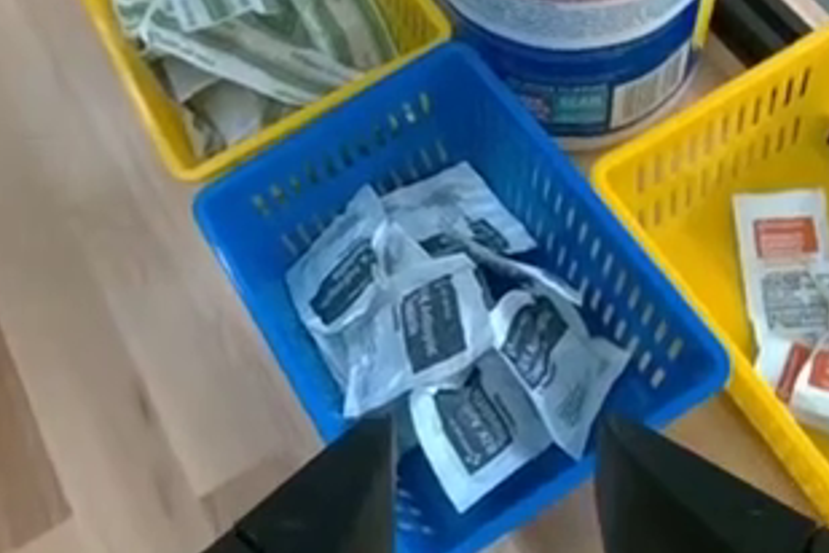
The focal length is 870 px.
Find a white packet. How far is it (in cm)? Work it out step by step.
Location: (481, 433)
Edges: (426, 458), (533, 402)
Span in pixels = √((533 - 426)² + (458 - 402)²) = 121 px
Physical span ≈ 4.1 cm
Depth = focal length · physical span / span in pixels = 870 · 4.1 / 121 = 29.5 cm
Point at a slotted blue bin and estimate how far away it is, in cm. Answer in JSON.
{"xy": [441, 116], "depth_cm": 32.8}
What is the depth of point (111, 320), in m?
0.351
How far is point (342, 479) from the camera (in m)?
0.085
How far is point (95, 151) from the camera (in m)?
0.385
